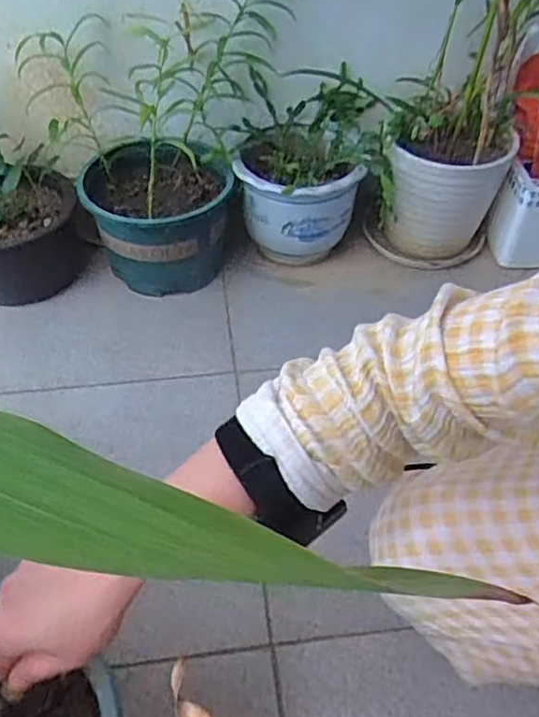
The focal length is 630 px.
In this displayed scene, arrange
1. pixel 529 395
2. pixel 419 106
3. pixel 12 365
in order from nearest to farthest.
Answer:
pixel 529 395 → pixel 12 365 → pixel 419 106

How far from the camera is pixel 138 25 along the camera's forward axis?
0.873 m

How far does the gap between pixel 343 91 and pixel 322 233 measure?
23.6cm

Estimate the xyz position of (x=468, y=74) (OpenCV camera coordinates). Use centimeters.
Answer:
(31.2, -44.7, 98.9)

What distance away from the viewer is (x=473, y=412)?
32.9 cm

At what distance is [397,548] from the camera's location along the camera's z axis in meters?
0.427

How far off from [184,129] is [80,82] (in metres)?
0.173

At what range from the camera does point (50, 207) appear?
1.073 meters

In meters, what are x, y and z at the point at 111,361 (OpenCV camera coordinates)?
(-0.245, 0.004, 0.977)

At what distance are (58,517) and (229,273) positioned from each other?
92.1cm

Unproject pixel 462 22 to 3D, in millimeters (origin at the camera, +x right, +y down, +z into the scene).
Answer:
(273, -474, 887)

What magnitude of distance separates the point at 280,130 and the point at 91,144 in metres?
0.316

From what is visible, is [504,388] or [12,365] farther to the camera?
[12,365]

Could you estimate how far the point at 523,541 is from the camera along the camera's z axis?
0.401 metres

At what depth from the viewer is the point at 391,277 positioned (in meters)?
1.114

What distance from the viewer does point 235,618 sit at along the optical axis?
2.343 feet

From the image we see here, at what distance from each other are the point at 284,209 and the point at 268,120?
0.193 m

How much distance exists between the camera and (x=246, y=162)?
1036 millimetres

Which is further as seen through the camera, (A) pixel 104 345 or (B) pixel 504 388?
(A) pixel 104 345

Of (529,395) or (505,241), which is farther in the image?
(505,241)

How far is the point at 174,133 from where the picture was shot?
1.036m

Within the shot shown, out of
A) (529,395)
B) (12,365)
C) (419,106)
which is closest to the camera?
(529,395)
